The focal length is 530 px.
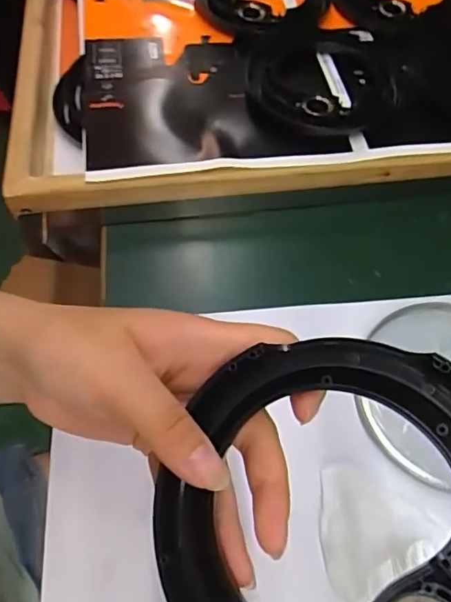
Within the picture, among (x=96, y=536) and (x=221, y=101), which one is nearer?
(x=96, y=536)

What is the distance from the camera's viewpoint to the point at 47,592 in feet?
0.986

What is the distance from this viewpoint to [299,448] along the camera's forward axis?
334 millimetres

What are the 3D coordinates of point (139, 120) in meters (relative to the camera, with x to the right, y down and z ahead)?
(-0.073, -0.152, 0.435)

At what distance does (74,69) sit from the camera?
47.0 cm

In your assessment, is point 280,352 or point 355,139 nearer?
point 280,352

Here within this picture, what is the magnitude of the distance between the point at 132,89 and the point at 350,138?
193mm

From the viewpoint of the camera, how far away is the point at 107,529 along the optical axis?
32.1 cm

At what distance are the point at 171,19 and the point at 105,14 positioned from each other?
0.067m

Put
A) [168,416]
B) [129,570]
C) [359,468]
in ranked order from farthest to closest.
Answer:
[359,468]
[129,570]
[168,416]

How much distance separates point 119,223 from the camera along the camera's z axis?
0.435 meters

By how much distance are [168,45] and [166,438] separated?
41.6 centimetres

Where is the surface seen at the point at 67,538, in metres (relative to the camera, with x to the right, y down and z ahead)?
(-0.094, 0.140, 0.315)

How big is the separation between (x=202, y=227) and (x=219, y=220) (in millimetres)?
17

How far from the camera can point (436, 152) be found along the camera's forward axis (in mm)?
421

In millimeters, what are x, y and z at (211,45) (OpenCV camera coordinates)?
(-14, -243, 491)

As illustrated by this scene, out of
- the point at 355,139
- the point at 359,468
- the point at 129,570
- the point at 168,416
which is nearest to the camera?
the point at 168,416

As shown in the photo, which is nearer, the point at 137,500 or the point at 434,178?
the point at 137,500

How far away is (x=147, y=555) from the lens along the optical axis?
1.035 feet

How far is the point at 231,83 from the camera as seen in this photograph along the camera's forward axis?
0.458m

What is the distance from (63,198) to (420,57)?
0.347 m

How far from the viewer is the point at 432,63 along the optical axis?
1.554 feet

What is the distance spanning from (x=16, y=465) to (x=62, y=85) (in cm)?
36.0
